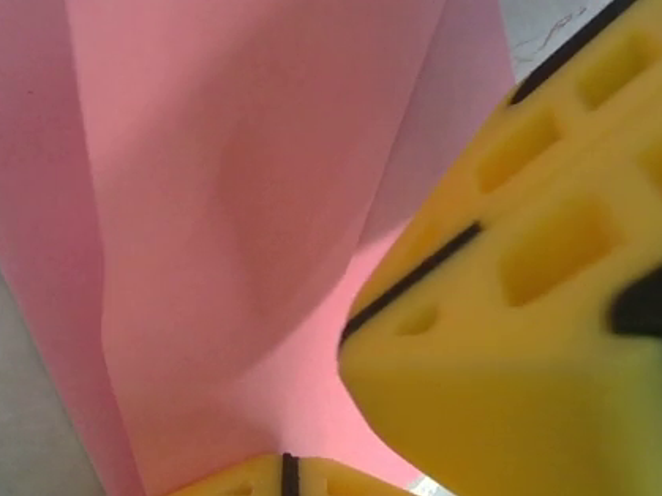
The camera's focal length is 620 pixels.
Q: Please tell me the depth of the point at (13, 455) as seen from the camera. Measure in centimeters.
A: 7.1 cm.
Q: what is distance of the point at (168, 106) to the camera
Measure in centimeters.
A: 8.0 cm.
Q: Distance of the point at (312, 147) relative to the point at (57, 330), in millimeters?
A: 44 mm.
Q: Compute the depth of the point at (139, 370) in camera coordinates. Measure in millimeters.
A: 80 mm.
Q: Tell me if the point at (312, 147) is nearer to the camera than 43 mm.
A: No.
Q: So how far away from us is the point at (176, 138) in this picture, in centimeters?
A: 8.1 cm.
